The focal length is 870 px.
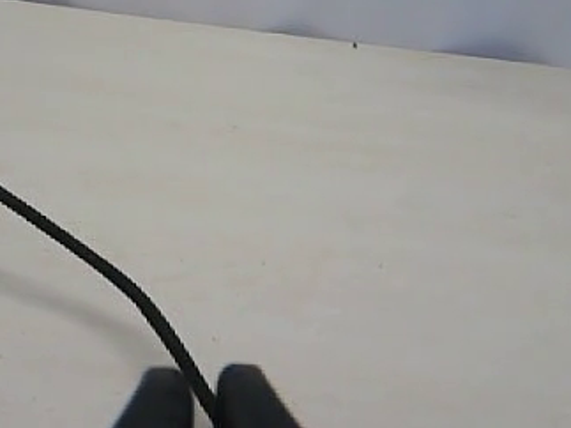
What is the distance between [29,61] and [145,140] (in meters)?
0.127

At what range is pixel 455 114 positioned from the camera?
2.146ft

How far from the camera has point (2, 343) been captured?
37.3 cm

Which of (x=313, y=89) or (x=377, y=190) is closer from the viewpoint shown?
(x=377, y=190)

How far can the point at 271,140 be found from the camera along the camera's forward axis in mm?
568

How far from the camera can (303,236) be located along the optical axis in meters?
0.485

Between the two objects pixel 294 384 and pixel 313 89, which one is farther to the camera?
pixel 313 89

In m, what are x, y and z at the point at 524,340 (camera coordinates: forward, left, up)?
(0.450, -0.117, -0.063)

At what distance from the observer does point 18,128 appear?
52.0 cm

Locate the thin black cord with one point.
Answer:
(45, 223)

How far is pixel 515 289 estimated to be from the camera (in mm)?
484

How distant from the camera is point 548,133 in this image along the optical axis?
2.145 feet

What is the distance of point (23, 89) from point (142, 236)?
0.173 meters

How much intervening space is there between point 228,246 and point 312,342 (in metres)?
0.078

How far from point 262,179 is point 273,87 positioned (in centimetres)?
12.8

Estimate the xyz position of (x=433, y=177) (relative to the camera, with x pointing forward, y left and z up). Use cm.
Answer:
(56.8, -9.3, 2.3)

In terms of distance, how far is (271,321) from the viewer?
0.422m
